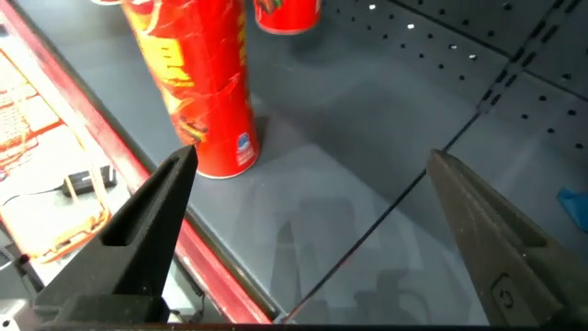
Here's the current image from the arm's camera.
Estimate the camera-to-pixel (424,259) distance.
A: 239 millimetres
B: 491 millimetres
A: 239 millimetres
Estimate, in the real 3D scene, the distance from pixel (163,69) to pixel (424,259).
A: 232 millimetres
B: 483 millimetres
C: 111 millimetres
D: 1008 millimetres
A: 232 millimetres
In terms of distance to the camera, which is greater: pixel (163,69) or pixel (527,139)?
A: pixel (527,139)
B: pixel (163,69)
A: pixel (527,139)
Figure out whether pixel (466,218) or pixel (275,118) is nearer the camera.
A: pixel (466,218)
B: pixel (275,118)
A: pixel (466,218)
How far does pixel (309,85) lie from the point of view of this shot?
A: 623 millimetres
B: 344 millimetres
B: 344 millimetres
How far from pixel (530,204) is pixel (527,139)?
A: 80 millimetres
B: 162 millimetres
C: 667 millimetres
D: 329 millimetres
A: 80 millimetres
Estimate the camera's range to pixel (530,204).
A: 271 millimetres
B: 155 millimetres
A: 271 millimetres
